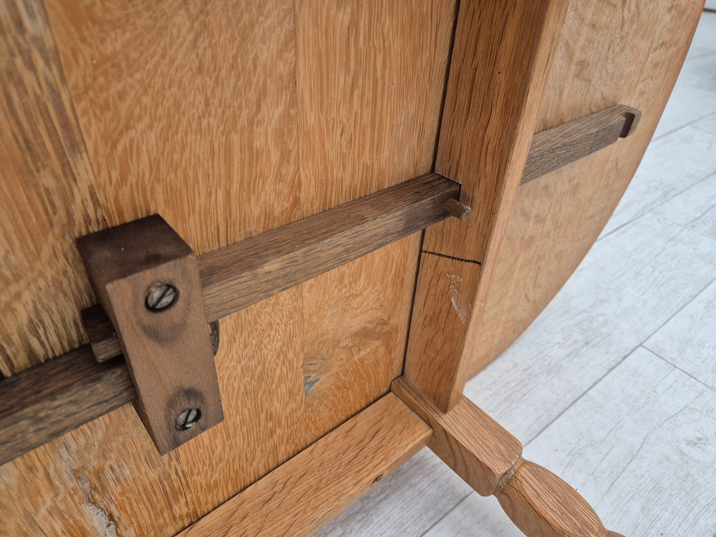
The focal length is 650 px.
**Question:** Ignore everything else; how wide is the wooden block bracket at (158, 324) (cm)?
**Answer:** 4.3

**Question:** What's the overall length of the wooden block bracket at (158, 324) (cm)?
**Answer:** 11.0

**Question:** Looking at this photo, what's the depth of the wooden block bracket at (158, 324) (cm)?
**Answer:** 31.5

